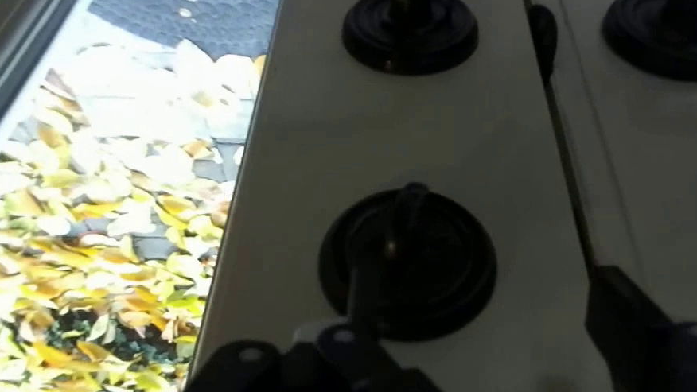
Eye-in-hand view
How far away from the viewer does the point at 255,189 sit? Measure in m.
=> 0.249m
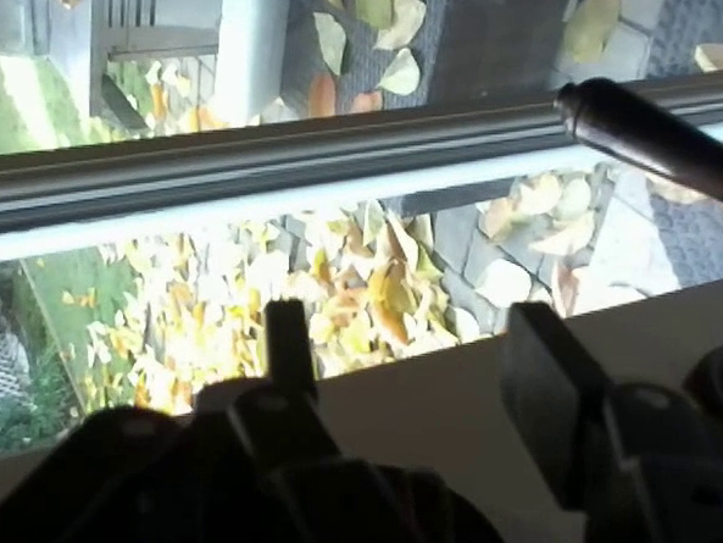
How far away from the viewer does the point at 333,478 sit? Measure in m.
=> 0.102m
